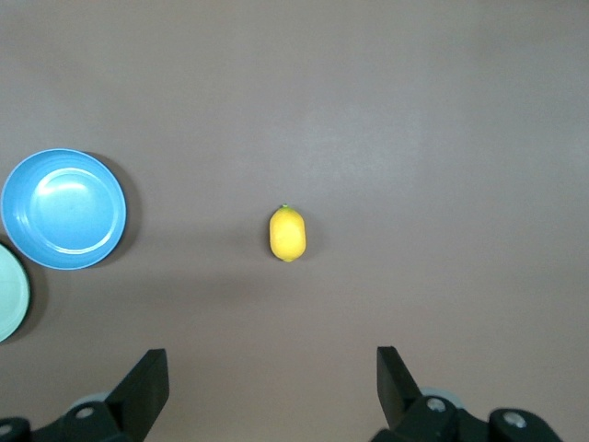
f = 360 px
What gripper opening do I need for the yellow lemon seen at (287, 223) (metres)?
0.055
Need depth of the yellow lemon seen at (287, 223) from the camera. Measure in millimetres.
554
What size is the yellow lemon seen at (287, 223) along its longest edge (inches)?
3.6
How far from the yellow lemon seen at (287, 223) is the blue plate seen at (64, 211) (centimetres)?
37.4
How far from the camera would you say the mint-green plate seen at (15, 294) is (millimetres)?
601
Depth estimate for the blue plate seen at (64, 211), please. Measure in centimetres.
58.8
